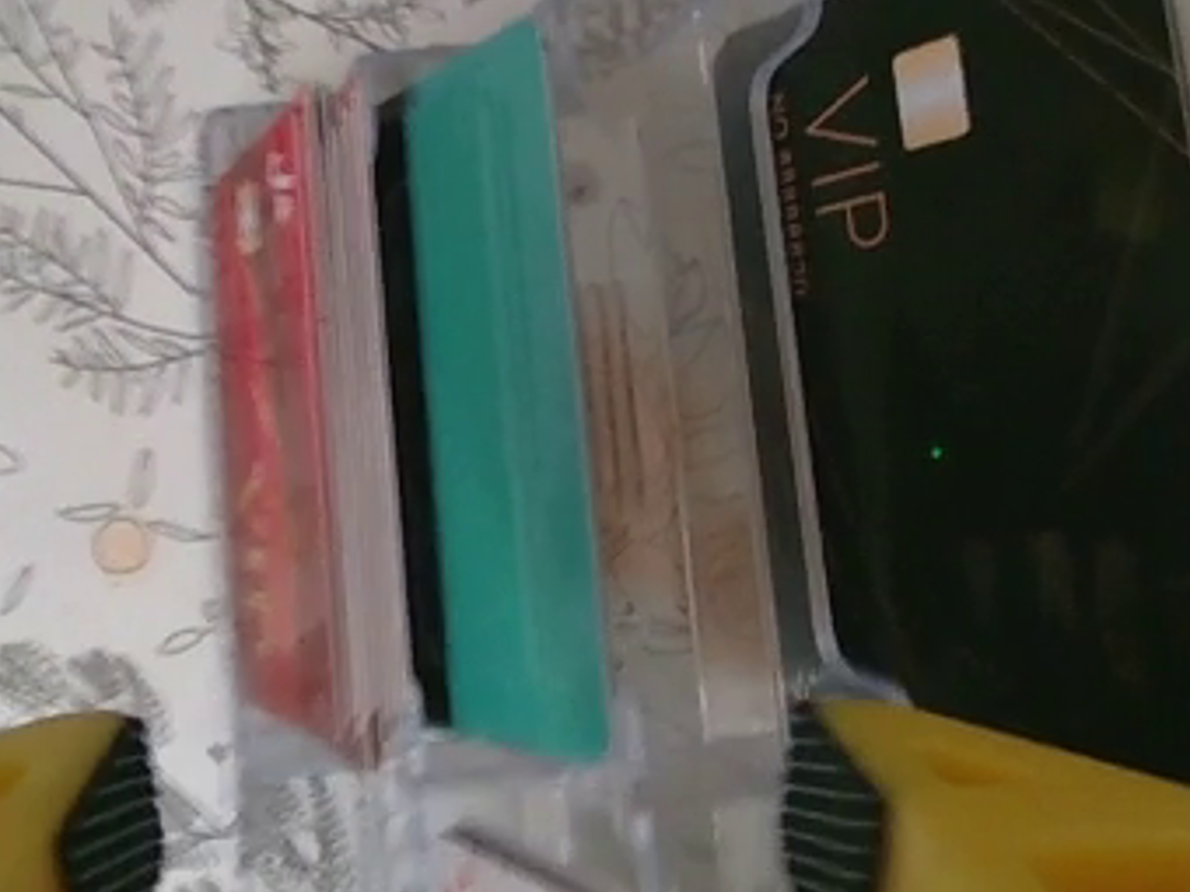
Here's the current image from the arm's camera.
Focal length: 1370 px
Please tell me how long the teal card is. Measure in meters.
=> 0.084
